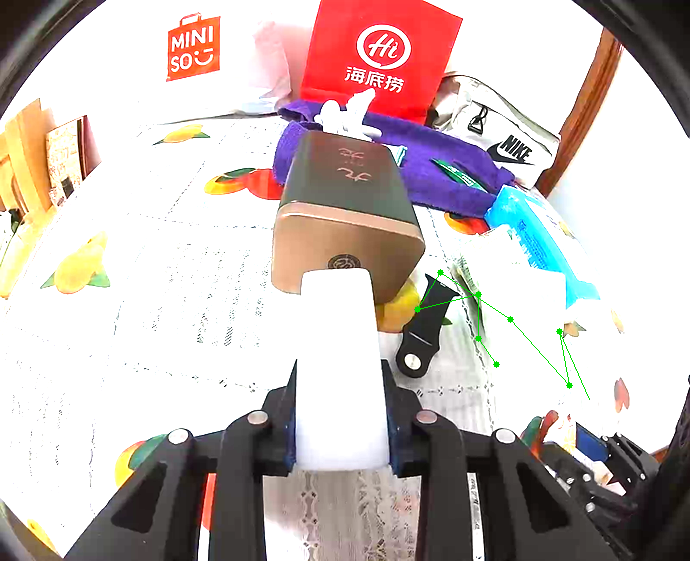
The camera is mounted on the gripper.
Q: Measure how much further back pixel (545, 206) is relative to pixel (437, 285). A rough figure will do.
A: 26 cm
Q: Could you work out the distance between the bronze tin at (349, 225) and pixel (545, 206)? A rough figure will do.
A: 61 cm
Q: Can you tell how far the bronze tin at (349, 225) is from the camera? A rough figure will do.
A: 12 cm
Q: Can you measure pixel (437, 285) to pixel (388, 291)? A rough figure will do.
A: 6 cm
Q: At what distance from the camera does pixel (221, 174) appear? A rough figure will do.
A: 22 cm
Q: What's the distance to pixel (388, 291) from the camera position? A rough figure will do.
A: 17 cm
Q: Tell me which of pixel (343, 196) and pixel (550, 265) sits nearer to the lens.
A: Pixel (343, 196)
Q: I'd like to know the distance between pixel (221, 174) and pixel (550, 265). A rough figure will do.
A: 33 cm
